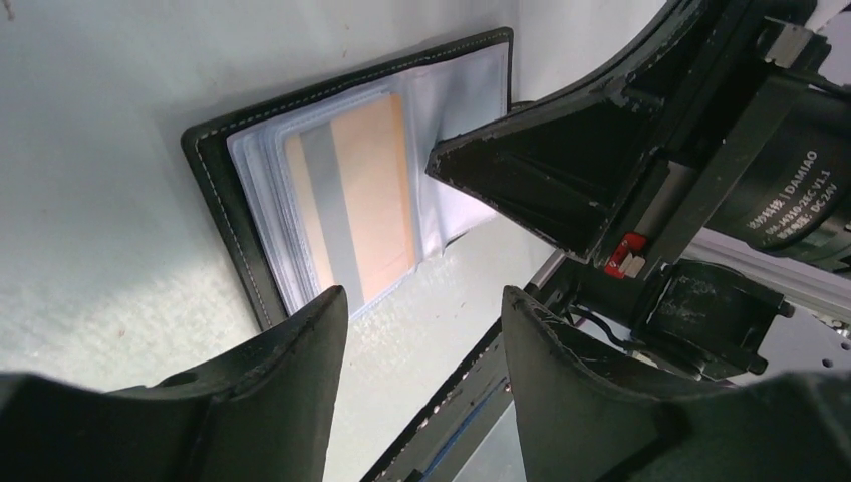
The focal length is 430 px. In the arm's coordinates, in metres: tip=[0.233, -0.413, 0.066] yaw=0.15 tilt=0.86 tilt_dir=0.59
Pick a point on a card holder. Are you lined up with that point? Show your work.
Card holder: pixel (332, 211)
Going straight down, the gripper lands at: (342, 246)
Offset right in the picture ≈ -0.001 m
Offset up in the picture ≈ 0.017 m
Picture right, in the arm's axes = (cos(yaw), sin(yaw)) = (cos(0.15), sin(0.15)) = (0.989, 0.149)
Picture up, in the arm's axes = (-sin(yaw), cos(yaw)) = (-0.149, 0.989)
Move = offset right · picture right + offset up · picture up = -0.001 · (0.989, 0.149) + 0.017 · (-0.149, 0.989) = (-0.004, 0.017) m
New position = tip + move = (0.233, -0.413) + (-0.004, 0.017) = (0.229, -0.396) m
Length of the move = √((-0.004)² + 0.017²) = 0.017 m
Lined up (within 0.02 m)? 0.017 < 0.02, so yes
